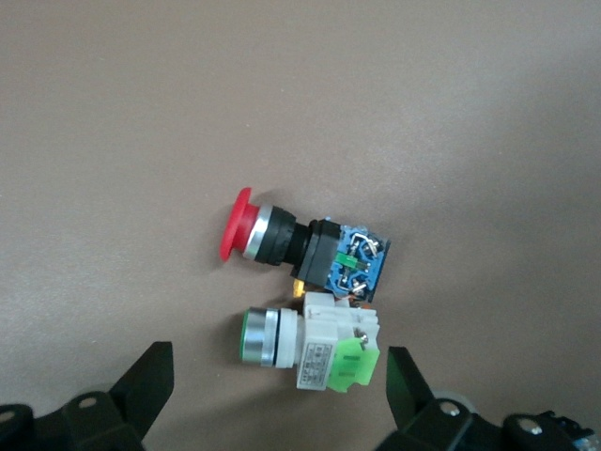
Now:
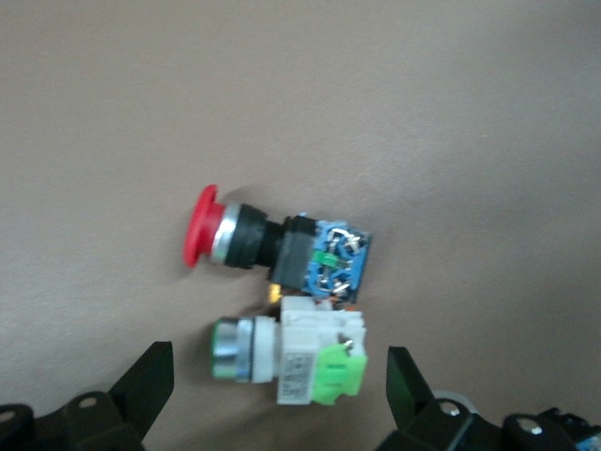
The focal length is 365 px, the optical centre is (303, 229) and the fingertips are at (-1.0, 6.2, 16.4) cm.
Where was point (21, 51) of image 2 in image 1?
[80, 57]
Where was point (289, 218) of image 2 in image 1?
[315, 221]
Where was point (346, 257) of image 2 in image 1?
[365, 260]
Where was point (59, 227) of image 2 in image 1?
[106, 218]
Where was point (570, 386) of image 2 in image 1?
[567, 391]
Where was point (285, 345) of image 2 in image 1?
[307, 335]
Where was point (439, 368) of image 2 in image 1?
[443, 367]
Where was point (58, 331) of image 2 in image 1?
[103, 310]
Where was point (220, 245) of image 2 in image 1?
[252, 243]
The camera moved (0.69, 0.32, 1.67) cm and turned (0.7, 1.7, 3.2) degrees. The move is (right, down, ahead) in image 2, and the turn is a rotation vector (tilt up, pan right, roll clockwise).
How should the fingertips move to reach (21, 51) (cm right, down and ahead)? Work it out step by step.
In image 1: (80, 57)
Lens distortion: small
With the camera's turn undone = (80, 57) rotated by (-0.7, -1.7, -3.2) degrees = (57, 72)
Disparity in x = 57 - 21 = 36 px
Pixels from centre = 57 - 303 = -246 px
Depth = (focal length * move right - pixels from centre * move ahead) / disparity = (365 * 0.69 - (-246) * 1.67) / 36 = (251.85 - (-410.82)) / 36 = 662.67 / 36 = 18.4 cm
Right of the camera ≈ -14.4 cm
Down from the camera ≈ -9.1 cm
Offset = (right, down, depth) - fingertips = (-14.4, -9.1, 18.4) - (-1.0, 6.2, 16.4) = (-13.4, -15.3, 2.0) cm
If I closed now, would that point be between the fingertips? no
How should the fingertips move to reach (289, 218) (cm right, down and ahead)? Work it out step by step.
In image 1: (315, 221)
Lens distortion: small
With the camera's turn undone = (315, 221) rotated by (-0.7, -1.7, -3.2) degrees = (304, 225)
Disparity in x = 304 - 289 = 15 px
Pixels from centre = 304 - 303 = 1 px
Depth = (focal length * move right - pixels from centre * move ahead) / disparity = (365 * 0.69 - 1 * 1.67) / 15 = (251.85 - 1.67) / 15 = 250.18 / 15 = 16.7 cm
Right of the camera = (x - centre x) * depth / focal length = (289 - 303) * 16.7 / 365 = -0.6 cm
Down from the camera = (y - centre y) * depth / focal length = (218 - 229) * 16.7 / 365 = -0.5 cm
Offset = (right, down, depth) - fingertips = (-0.6, -0.5, 16.7) - (-1.0, 6.2, 16.4) = (0.4, -6.7, 0.3) cm
If I closed now, would that point be between the fingertips? no
